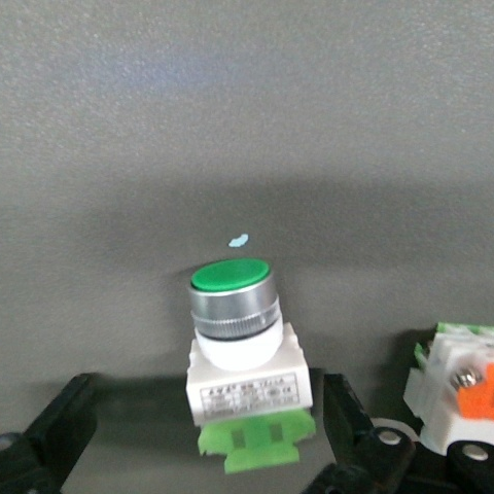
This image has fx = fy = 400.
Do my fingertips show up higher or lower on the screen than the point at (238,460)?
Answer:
higher
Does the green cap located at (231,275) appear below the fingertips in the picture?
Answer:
no
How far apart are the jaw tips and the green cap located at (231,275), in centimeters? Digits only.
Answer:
7.0
